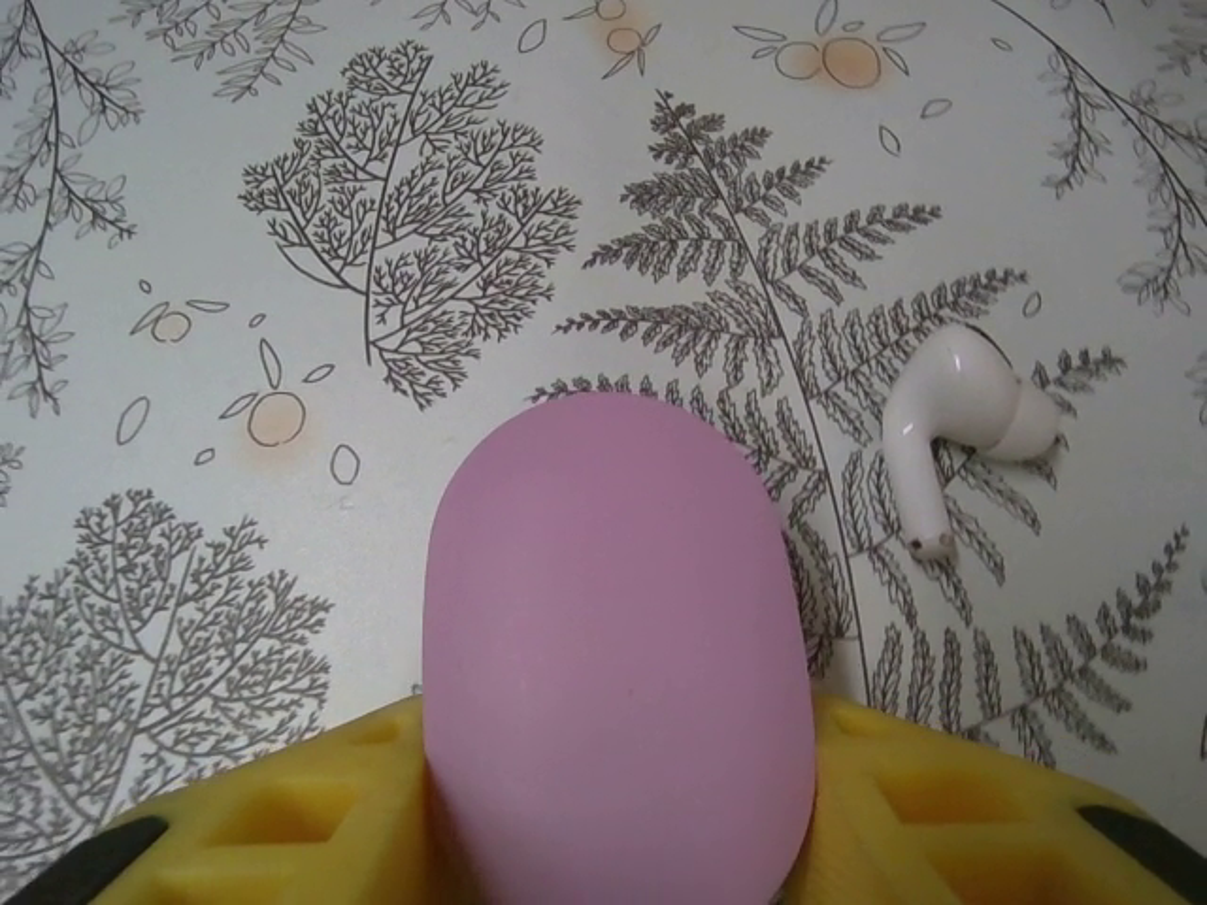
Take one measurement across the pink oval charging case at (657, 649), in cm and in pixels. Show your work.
True size ~ 4.0 cm
Opposite edges: (423, 649), (802, 649)
Size in pixels = 802 - 423 = 379 px
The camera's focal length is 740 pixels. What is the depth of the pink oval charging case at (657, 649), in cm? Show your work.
Depth = focal length * true size / size in pixels = 740 * 4.0 / 379 = 7.8 cm
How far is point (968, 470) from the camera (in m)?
0.110
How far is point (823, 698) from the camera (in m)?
0.088
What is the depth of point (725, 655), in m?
0.074
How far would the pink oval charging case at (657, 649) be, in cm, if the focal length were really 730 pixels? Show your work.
Depth = focal length * true size / size in pixels = 730 * 4.0 / 379 = 7.7 cm
